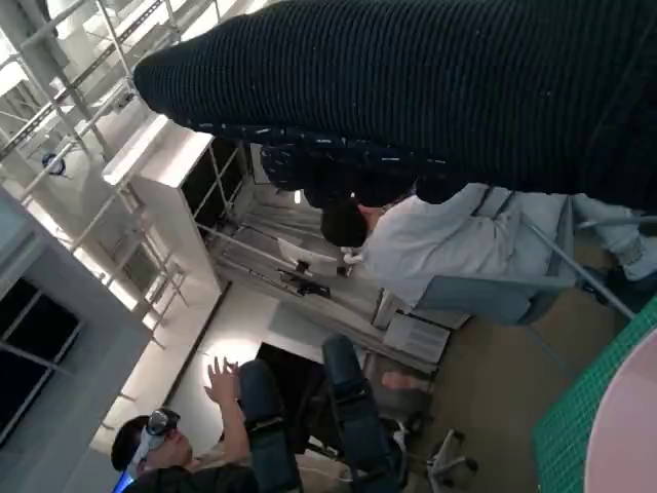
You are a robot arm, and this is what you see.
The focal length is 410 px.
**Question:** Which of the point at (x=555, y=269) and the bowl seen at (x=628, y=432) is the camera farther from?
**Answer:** the point at (x=555, y=269)

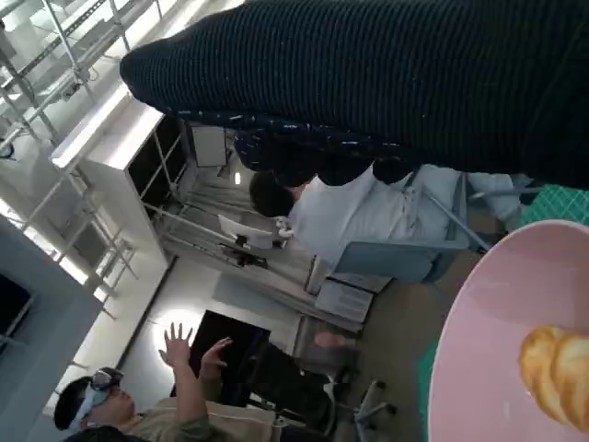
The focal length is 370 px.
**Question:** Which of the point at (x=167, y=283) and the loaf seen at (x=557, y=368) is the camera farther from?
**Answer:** the point at (x=167, y=283)

